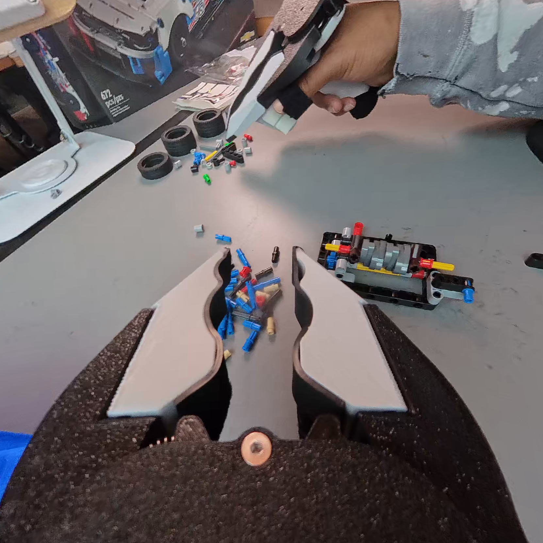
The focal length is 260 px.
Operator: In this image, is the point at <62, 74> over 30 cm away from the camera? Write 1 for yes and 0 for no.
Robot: 1
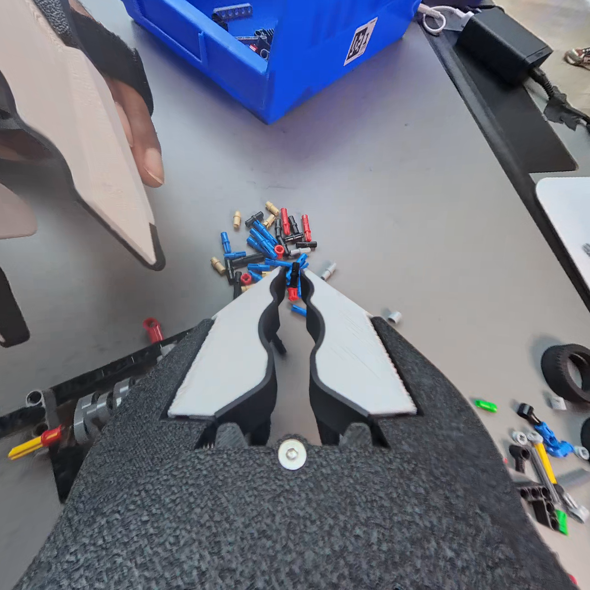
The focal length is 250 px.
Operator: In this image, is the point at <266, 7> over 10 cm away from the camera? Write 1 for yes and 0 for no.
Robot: 1
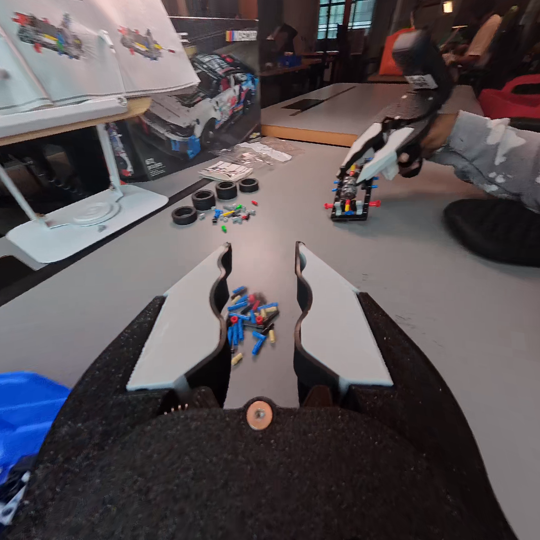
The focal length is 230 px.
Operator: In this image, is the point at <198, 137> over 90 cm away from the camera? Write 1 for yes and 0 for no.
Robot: 0
